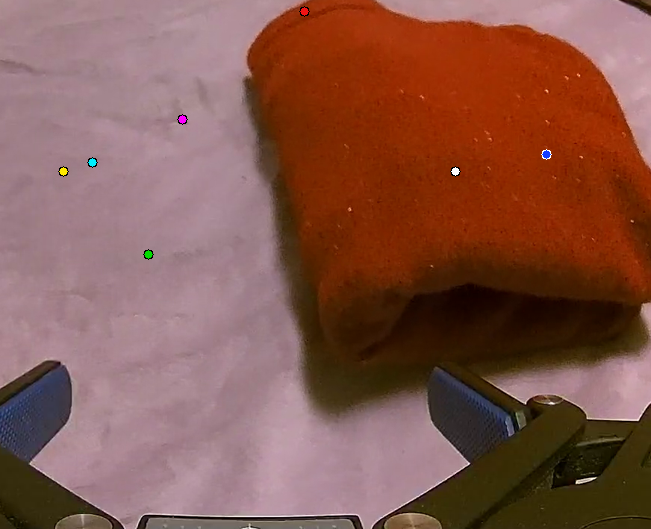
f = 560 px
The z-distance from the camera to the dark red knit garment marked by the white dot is 0.257 meters.
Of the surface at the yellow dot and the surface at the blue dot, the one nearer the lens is the surface at the blue dot.
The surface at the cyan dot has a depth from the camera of 0.381 meters.
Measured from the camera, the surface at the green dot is 0.338 meters away.
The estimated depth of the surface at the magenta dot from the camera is 0.415 meters.
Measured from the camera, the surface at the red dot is 0.403 meters away.
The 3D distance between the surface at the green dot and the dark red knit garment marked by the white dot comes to 0.195 meters.
